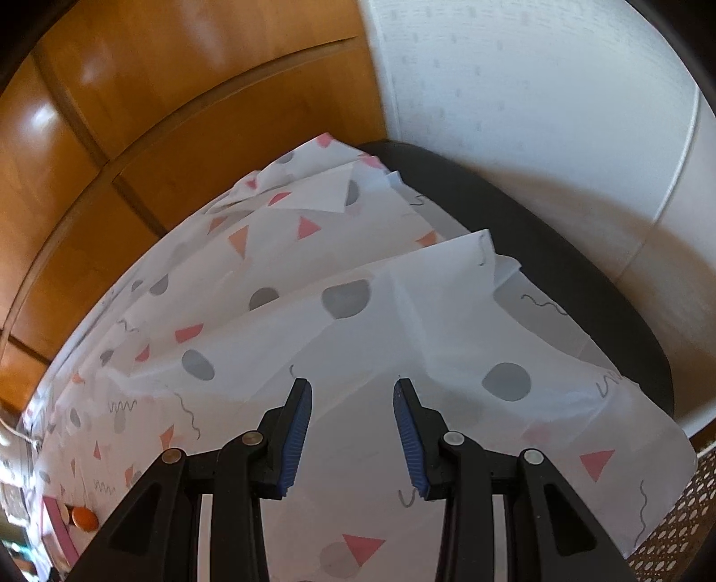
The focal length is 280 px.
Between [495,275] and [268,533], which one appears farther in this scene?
[495,275]

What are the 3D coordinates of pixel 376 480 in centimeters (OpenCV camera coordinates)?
(1.6, 10.8, 15.4)

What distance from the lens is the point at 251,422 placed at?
0.622 ft

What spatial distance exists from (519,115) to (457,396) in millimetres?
278

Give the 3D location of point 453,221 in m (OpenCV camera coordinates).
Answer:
(0.100, -0.089, 0.249)

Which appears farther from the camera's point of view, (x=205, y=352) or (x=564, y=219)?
(x=564, y=219)

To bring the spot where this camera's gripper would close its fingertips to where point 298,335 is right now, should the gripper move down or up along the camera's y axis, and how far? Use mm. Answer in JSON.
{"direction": "up", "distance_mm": 21}

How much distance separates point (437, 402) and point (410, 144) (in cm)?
36.4

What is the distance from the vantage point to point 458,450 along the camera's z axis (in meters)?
0.069

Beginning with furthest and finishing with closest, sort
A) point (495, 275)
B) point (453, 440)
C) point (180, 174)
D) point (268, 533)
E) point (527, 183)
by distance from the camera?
point (180, 174)
point (527, 183)
point (495, 275)
point (268, 533)
point (453, 440)

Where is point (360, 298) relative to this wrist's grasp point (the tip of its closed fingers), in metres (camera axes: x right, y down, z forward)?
(0.004, -0.045, 0.036)

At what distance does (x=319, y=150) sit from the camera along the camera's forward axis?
0.248m

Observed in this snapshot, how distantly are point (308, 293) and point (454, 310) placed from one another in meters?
0.091

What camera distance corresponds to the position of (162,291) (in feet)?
0.807

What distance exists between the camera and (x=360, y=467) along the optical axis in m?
0.161

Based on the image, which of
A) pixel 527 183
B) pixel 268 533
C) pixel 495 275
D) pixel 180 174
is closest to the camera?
pixel 268 533

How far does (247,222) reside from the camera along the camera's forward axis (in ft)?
0.859

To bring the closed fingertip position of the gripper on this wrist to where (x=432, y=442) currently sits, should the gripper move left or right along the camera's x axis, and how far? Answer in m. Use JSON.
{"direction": "right", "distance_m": 0.024}

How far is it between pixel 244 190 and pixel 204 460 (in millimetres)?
309

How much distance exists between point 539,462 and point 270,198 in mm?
304

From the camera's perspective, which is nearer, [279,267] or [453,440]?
[453,440]

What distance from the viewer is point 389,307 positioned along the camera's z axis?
0.538ft

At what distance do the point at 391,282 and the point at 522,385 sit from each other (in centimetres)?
10.0

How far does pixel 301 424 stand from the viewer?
0.097 m

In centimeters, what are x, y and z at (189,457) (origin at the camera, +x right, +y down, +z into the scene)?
(-5.2, 4.7, 6.8)

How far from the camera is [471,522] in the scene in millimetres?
44

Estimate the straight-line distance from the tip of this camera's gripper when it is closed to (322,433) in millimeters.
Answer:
70
